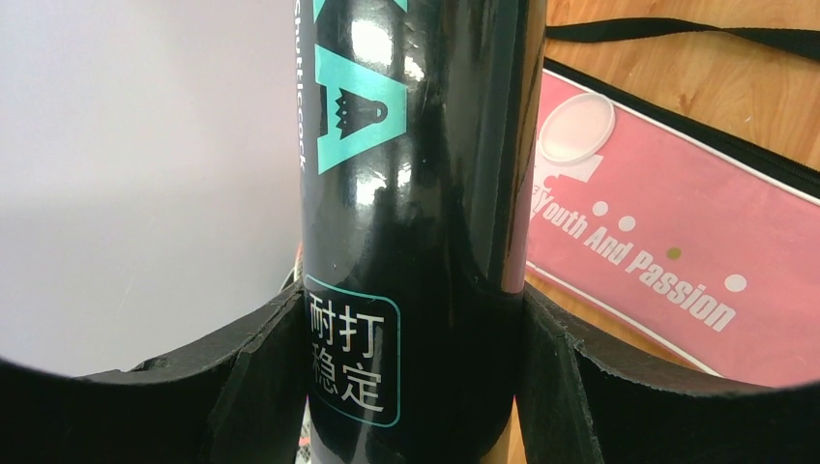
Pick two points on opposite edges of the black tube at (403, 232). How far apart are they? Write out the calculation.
Real span ≈ 5.5 cm
Opposite edges: (303, 232), (526, 232)
Apparent span = 526 - 303 = 223 px
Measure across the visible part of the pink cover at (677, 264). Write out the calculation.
Real span ≈ 12.1 cm
Opposite edges: (645, 331), (729, 159)
Apparent span = √((729 - 645)² + (331 - 159)²) = 191 px
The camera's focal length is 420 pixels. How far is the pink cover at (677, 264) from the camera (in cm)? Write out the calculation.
Distance from the camera = focal length × real span / apparent span = 420 × 12.1 / 191 = 26.6 cm
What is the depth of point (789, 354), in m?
0.207
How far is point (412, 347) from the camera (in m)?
0.094
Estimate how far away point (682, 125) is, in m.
0.291
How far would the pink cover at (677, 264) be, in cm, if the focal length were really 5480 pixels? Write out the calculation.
Distance from the camera = focal length × real span / apparent span = 5480 × 12.1 / 191 = 347.2 cm
